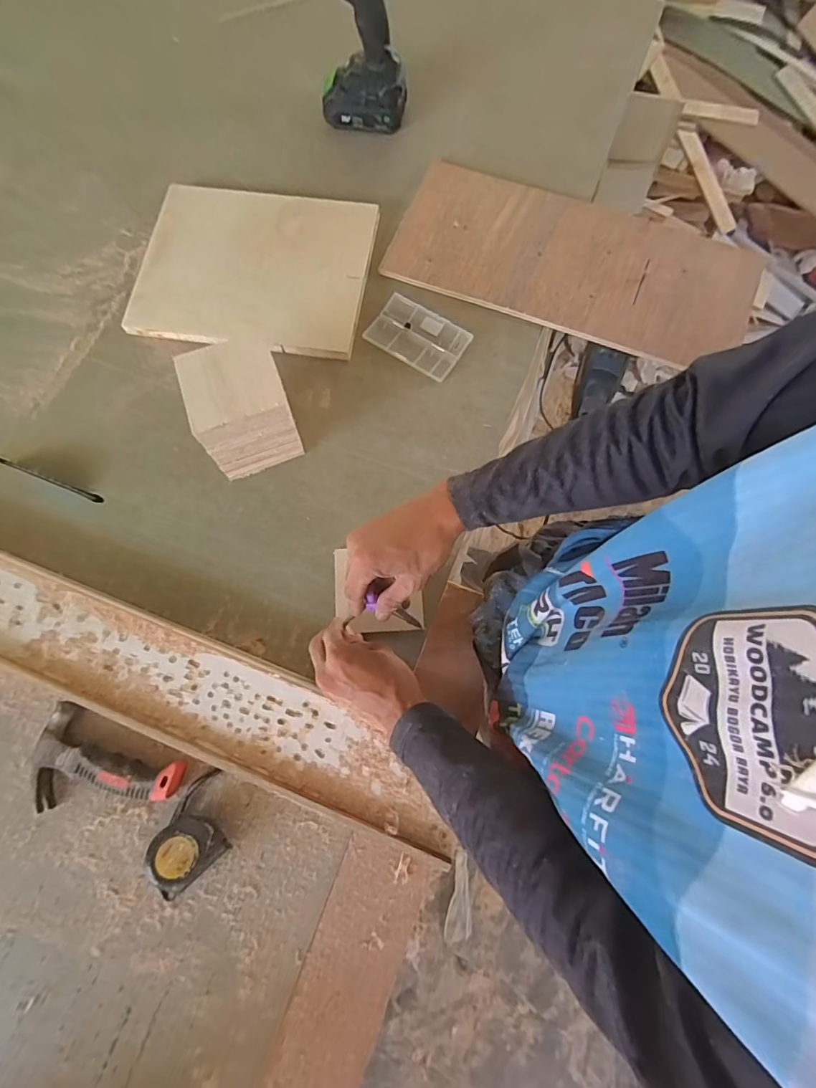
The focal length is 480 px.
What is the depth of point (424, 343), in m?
0.650
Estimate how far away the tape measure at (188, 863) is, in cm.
48.5
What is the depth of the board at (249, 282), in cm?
68.8
